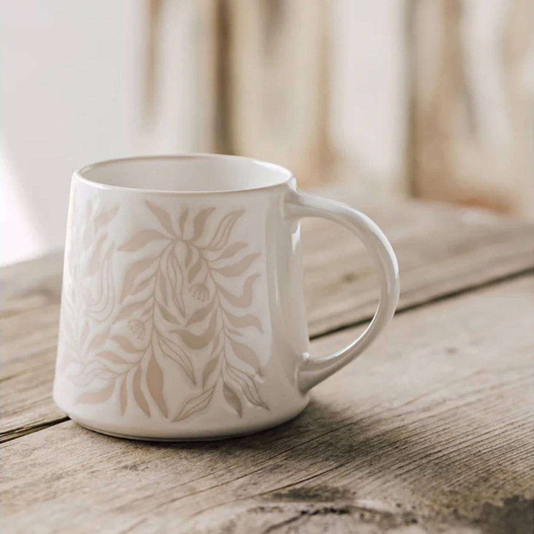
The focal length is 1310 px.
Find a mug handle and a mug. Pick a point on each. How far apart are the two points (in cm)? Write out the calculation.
Mug handle: pixel (386, 276), depth ≈ 48.7 cm
Mug: pixel (195, 298), depth ≈ 47.1 cm
Difference across the image ≈ 7.1 cm
Depth difference = 48.7 - 47.1 = 1.6 cm
Distance = sqrt(difference across the image^2 + depth difference^2) = sqrt(7.1^2 + 1.6^2) = 7.3 cm
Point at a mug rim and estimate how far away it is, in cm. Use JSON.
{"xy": [183, 157], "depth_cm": 53.8}
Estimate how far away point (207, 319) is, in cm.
47.3
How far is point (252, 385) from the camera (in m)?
0.484
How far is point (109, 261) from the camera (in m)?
0.475
